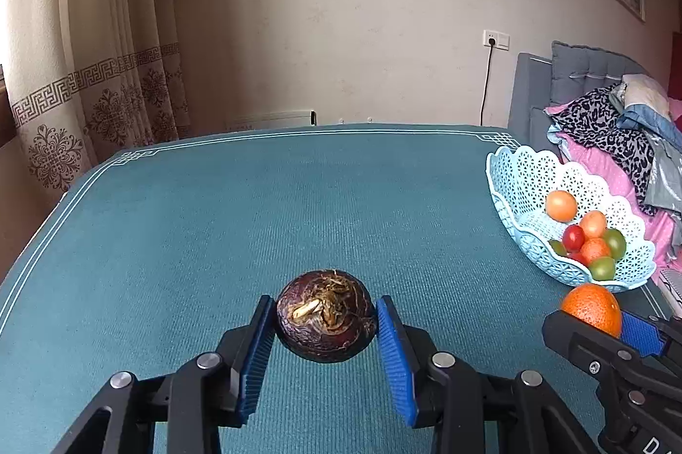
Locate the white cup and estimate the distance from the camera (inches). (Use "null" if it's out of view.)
null
